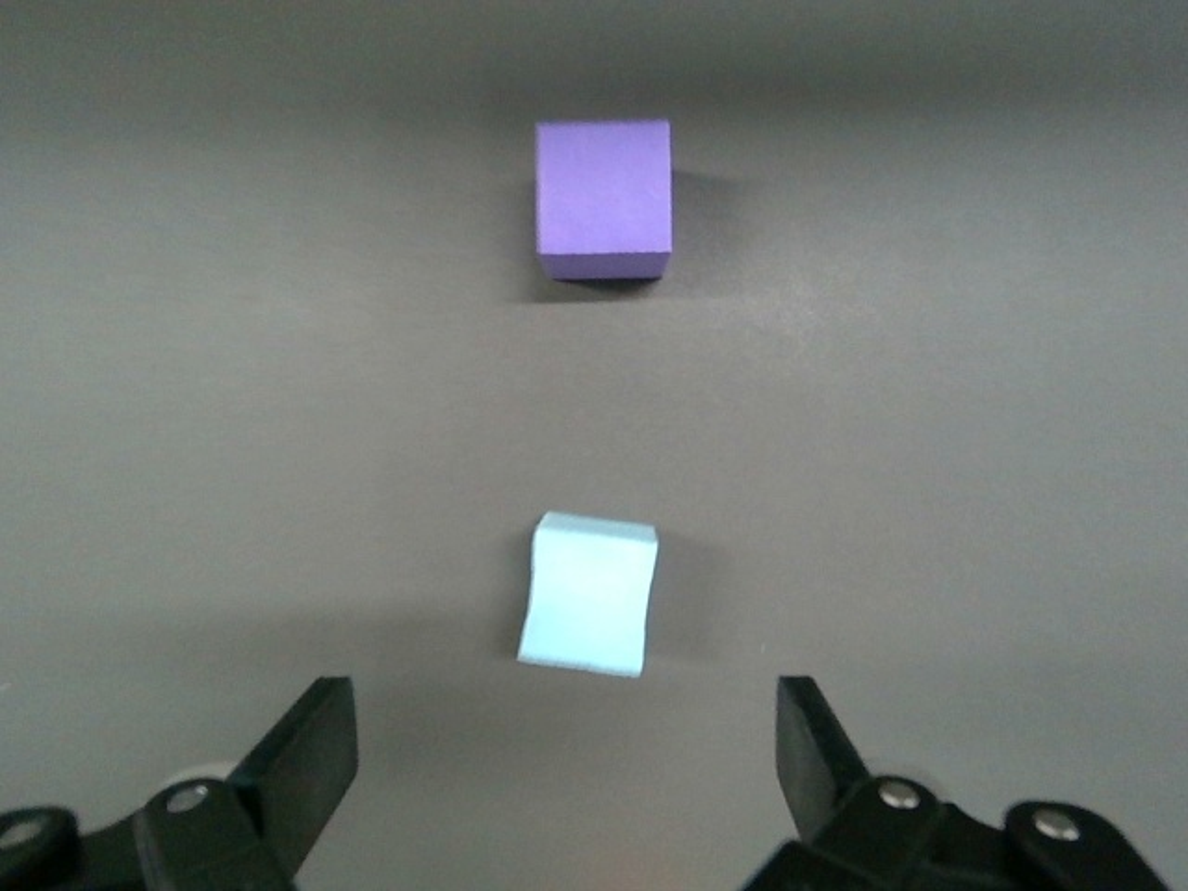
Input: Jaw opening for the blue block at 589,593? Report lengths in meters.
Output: 0.061 m
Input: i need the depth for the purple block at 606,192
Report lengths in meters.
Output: 0.333 m
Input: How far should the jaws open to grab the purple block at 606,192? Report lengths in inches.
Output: 2.5 in
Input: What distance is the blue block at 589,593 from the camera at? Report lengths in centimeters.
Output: 36.1 cm
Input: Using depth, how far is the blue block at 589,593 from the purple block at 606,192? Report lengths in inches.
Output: 7.6 in
